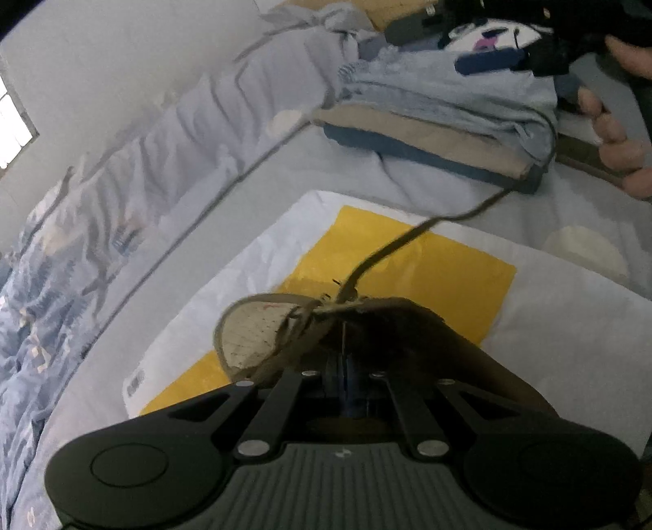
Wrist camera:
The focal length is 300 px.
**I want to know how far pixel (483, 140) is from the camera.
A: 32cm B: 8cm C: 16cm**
A

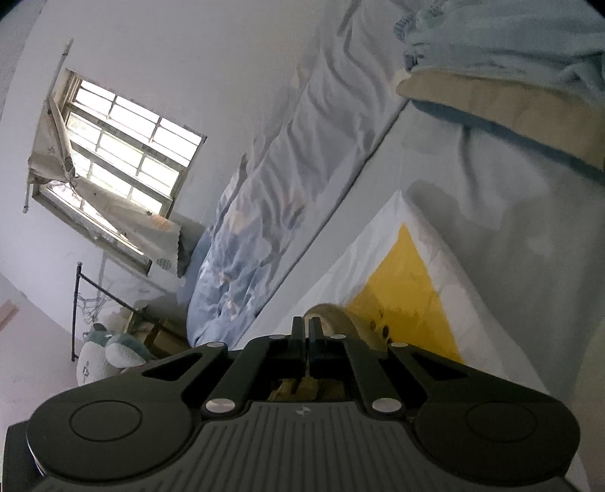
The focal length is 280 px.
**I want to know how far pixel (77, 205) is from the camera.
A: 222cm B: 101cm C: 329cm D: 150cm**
D

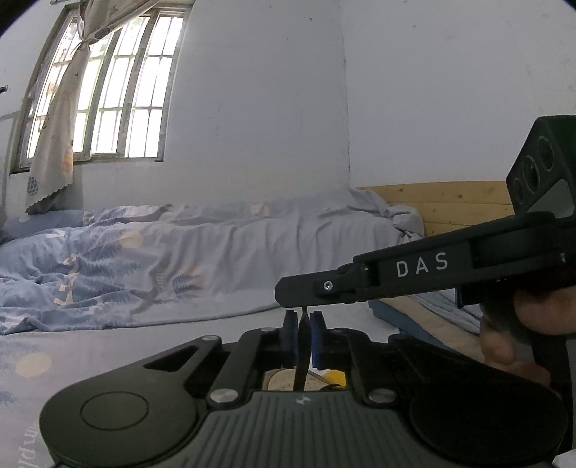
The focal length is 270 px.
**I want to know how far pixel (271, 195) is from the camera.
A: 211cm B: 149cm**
B

